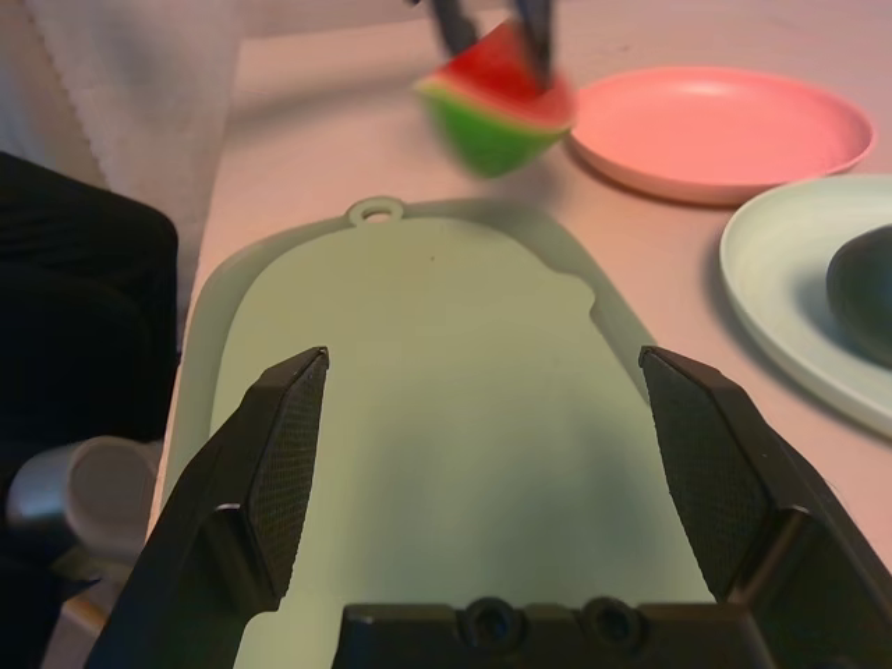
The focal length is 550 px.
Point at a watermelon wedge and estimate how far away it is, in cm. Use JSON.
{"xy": [491, 112], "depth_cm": 24.6}
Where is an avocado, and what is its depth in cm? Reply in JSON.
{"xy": [859, 272], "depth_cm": 22.2}
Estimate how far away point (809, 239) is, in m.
0.280
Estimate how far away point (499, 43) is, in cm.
27.0
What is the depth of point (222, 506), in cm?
8.0
